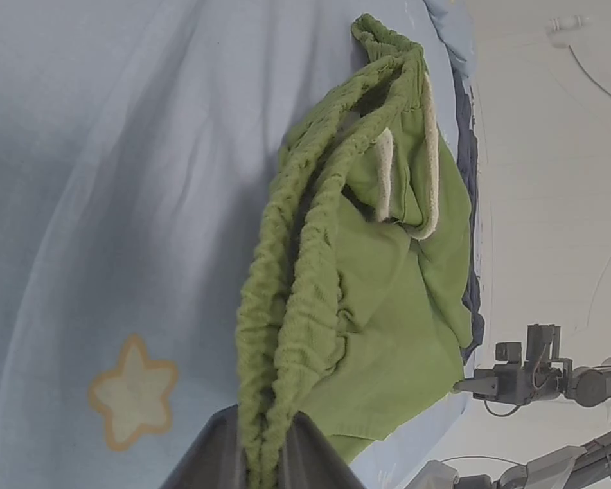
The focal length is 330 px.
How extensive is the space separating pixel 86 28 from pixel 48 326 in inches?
3.68

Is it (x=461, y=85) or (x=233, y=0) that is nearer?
(x=233, y=0)

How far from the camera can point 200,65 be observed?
123 millimetres

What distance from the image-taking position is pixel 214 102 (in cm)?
13.0

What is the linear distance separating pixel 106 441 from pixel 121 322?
39 millimetres

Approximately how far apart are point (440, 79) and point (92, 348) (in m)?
0.734

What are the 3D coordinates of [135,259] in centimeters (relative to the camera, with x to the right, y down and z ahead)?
(-5.5, 0.5, 9.9)

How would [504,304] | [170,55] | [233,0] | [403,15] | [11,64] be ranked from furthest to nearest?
[504,304]
[403,15]
[233,0]
[170,55]
[11,64]

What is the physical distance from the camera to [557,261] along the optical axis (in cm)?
89.0

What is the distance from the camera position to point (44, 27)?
0.069m

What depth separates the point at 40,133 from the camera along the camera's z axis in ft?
0.237

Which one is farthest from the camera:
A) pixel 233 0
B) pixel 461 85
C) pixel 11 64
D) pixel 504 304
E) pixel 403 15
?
pixel 504 304

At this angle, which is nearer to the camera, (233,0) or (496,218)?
(233,0)

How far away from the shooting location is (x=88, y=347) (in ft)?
0.273

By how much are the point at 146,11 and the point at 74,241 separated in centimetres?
8.9

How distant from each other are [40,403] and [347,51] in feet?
0.945

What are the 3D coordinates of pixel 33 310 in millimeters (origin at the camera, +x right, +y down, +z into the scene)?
(-72, 18, 70)

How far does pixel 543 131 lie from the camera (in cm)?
100.3

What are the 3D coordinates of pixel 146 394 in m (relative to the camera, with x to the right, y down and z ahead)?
(-0.053, 0.051, 0.099)

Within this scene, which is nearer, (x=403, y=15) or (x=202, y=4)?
(x=202, y=4)

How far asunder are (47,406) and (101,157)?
7.6cm

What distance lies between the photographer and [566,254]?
34.58 inches

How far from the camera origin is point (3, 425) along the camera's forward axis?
0.059m
